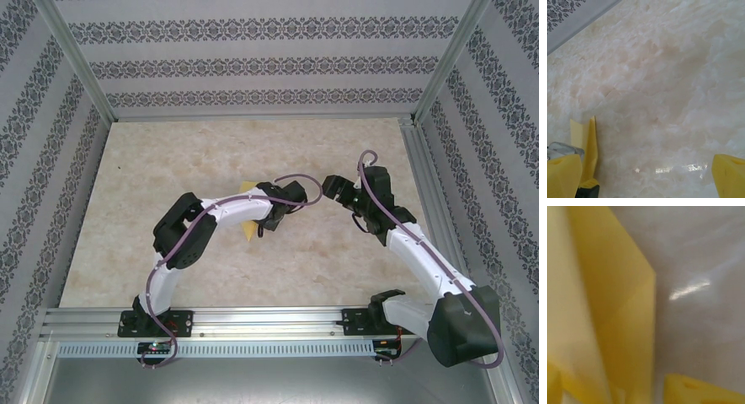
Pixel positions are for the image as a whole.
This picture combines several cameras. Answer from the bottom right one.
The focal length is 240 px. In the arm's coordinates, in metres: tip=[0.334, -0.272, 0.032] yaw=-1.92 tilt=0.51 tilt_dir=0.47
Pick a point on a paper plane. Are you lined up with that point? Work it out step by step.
Paper plane: at (560, 270)
Going straight down, the gripper lands at: (622, 372)
Gap right in the image ≈ -0.028 m
Gap up in the image ≈ 0.044 m
Image right, in the arm's axes = (cos(yaw), sin(yaw)) = (cos(-1.92), sin(-1.92)) = (-0.342, -0.940)
Image up, in the arm's axes = (-sin(yaw), cos(yaw)) = (0.940, -0.342)
Move = gap right * image right + gap up * image up = -0.028 * (-0.342, -0.940) + 0.044 * (0.940, -0.342) = (0.051, 0.011) m
Target = tip + move = (0.334, -0.272) + (0.051, 0.011) = (0.385, -0.261) m
Length of the move = sqrt(0.051^2 + 0.011^2) = 0.052 m
Lined up (within 0.02 m)? 0.052 >= 0.02, so no
